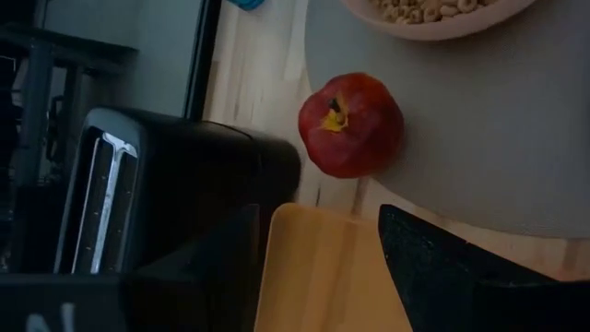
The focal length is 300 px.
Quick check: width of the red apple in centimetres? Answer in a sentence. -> I'd put it at 6.9 cm.
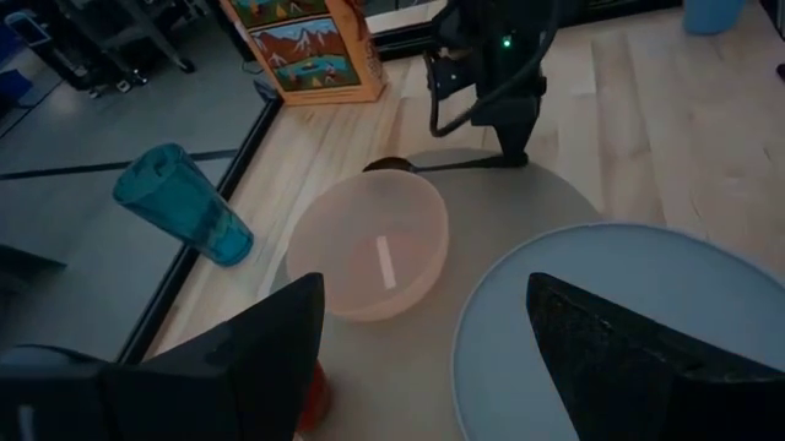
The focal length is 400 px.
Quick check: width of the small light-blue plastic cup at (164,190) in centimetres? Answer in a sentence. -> I'd put it at 7.6 cm.
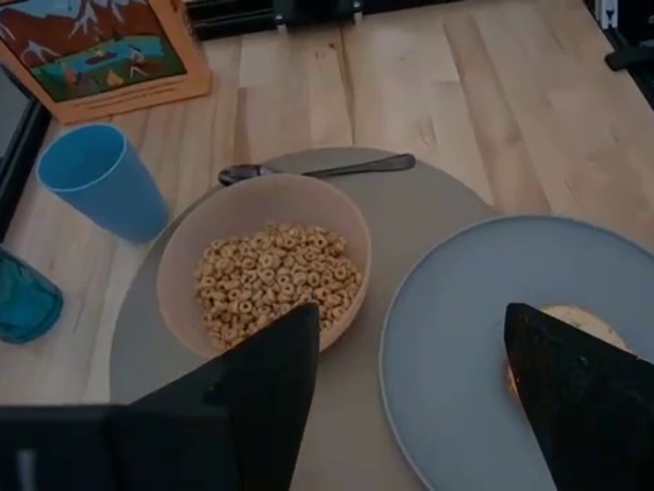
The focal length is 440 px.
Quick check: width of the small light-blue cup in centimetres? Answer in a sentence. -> I'd put it at 7.1 cm.
